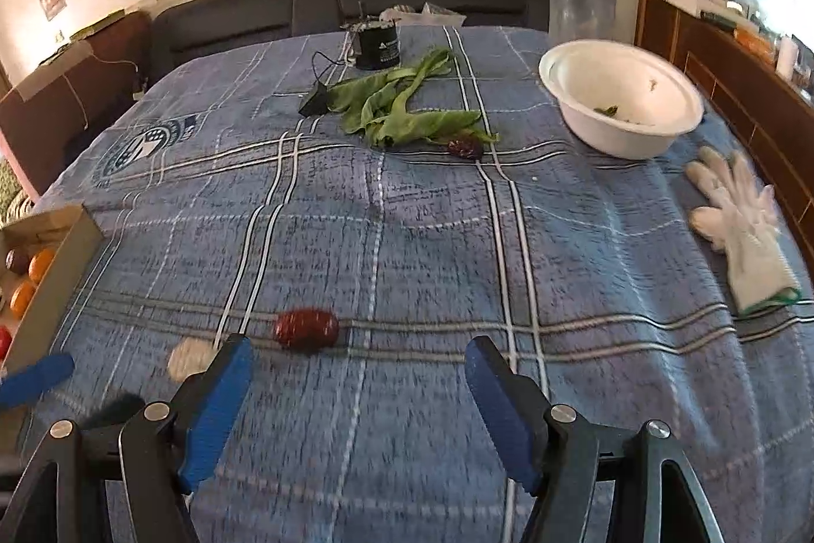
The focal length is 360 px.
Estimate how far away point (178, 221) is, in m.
0.258
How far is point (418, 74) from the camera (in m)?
0.349
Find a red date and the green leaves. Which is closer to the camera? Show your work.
Red date: at (306, 329), depth ~ 16.6 cm
Green leaves: at (399, 104), depth ~ 31.4 cm
Comparison: 16.6 < 31.4
Answer: red date
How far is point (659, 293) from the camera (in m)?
0.148
